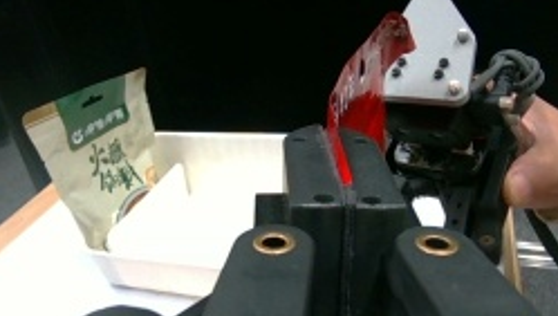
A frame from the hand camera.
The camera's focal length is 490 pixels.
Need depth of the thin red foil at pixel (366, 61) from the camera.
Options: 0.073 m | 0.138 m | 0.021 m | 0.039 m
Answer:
0.138 m
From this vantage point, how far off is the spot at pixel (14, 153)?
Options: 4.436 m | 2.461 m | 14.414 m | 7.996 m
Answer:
2.461 m
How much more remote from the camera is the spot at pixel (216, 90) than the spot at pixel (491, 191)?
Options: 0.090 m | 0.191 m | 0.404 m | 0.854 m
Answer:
0.854 m
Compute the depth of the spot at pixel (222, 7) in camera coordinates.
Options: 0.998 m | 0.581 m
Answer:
0.998 m
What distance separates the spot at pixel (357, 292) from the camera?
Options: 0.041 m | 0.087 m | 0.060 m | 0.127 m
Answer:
0.087 m
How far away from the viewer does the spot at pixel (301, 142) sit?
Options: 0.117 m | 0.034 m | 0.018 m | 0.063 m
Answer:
0.117 m
